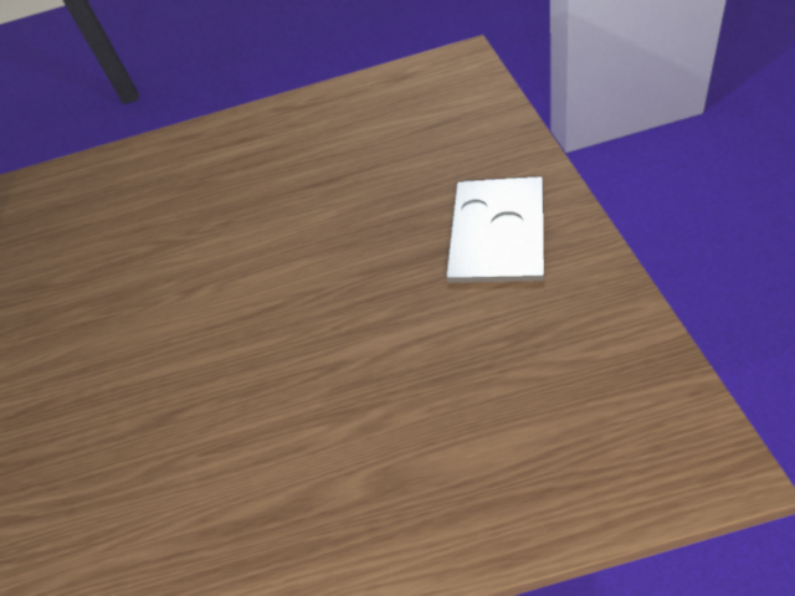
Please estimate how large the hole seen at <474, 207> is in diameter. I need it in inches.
1.7
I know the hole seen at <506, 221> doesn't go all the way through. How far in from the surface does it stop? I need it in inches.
0.3
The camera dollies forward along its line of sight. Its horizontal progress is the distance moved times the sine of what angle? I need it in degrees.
42
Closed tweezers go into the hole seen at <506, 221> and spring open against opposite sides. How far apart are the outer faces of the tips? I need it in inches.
2.1
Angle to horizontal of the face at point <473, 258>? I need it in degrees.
0
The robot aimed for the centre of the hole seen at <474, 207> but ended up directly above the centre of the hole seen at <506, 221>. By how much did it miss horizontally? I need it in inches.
2.5
